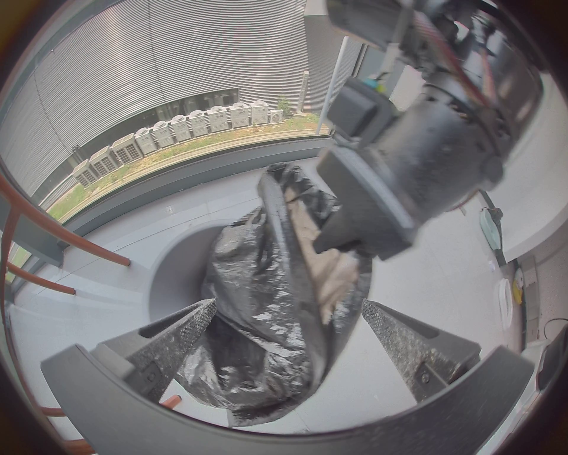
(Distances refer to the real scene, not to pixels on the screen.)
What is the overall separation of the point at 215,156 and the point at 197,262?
453mm

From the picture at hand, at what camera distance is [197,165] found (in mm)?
491

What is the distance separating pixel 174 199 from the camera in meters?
0.475

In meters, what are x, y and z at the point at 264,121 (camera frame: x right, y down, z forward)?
(-0.074, -0.401, 0.508)

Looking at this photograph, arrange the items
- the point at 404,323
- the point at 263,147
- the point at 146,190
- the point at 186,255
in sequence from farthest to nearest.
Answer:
the point at 263,147 → the point at 146,190 → the point at 186,255 → the point at 404,323

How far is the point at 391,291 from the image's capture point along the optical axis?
432 mm

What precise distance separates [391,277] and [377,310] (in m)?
0.520

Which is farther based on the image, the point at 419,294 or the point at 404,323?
the point at 419,294

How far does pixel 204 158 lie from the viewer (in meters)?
0.512

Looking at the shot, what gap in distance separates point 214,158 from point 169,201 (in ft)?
0.754

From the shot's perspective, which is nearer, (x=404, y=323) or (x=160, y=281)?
(x=404, y=323)

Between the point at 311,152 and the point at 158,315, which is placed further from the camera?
the point at 311,152

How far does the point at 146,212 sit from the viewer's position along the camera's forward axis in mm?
436

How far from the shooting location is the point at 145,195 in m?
0.420

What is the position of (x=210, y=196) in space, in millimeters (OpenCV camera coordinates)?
(-254, -109, 500)

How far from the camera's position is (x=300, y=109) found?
54.1 cm

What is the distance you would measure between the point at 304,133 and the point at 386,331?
76.5 centimetres

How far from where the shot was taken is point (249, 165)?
1.818ft

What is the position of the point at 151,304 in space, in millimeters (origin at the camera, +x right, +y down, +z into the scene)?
(-168, 98, 145)

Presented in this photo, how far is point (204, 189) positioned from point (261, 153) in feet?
0.831

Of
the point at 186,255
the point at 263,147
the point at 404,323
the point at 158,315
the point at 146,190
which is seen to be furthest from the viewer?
the point at 263,147

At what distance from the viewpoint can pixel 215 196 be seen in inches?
19.80

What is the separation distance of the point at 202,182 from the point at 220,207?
136 millimetres
